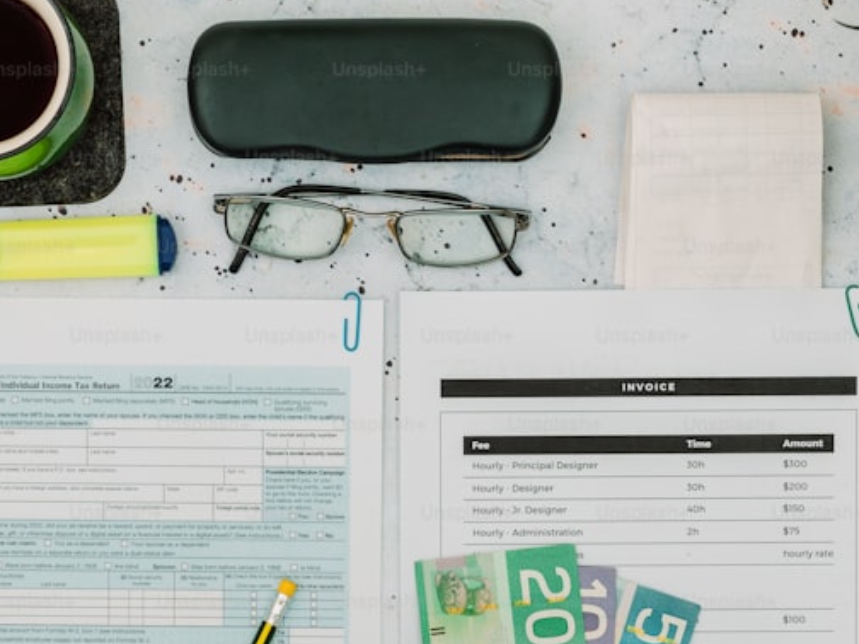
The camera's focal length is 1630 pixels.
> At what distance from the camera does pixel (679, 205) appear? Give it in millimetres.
Roughly 693 millimetres.
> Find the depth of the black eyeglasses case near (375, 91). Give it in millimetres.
Roughly 686 millimetres.
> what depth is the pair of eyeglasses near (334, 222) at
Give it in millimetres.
Roughly 705 millimetres.
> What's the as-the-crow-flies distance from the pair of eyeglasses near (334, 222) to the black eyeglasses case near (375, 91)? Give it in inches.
Roughly 2.3 inches.
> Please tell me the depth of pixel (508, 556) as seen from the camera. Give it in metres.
Roughly 0.712 metres.
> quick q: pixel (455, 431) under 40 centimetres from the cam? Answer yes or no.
No.
